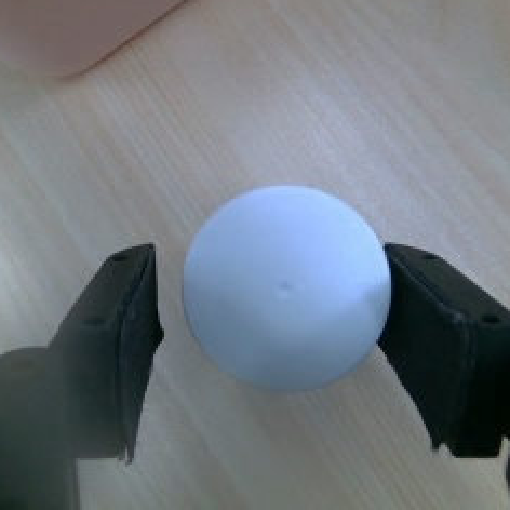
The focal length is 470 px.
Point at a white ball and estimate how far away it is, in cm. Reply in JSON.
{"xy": [286, 277], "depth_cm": 8.3}
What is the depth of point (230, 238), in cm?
8.5
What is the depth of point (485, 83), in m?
0.14
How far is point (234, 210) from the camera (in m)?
0.09
